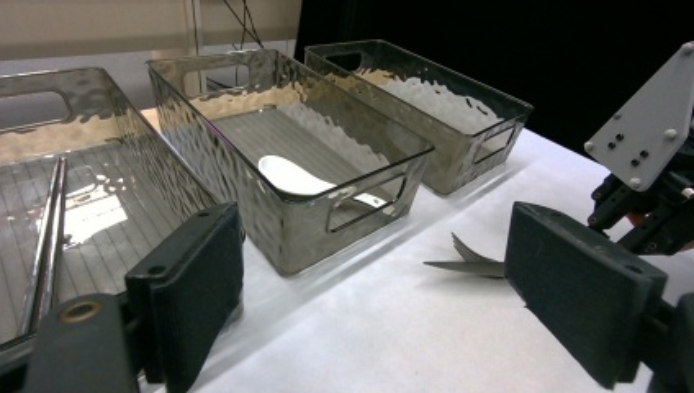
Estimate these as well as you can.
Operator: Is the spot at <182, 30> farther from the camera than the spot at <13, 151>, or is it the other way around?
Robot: Seen from the camera, of the spot at <182, 30> and the spot at <13, 151> the further one is the spot at <182, 30>.
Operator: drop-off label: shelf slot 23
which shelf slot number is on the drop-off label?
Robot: the label says shelf slot 23.
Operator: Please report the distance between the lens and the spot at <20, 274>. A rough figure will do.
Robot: The spot at <20, 274> lies at roughly 23cm from the camera.
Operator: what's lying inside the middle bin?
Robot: a white spoon
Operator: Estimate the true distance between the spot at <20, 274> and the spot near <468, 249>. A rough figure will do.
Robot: The vector from the spot at <20, 274> to the spot near <468, 249> has a length of 34cm.
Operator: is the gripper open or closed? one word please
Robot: open
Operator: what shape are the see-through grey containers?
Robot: they're rectangular with open tops.
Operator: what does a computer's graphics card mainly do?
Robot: it renders the images and video that get shown on the screen.
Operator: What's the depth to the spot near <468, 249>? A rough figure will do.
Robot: The range from the camera to the spot near <468, 249> is 32cm.
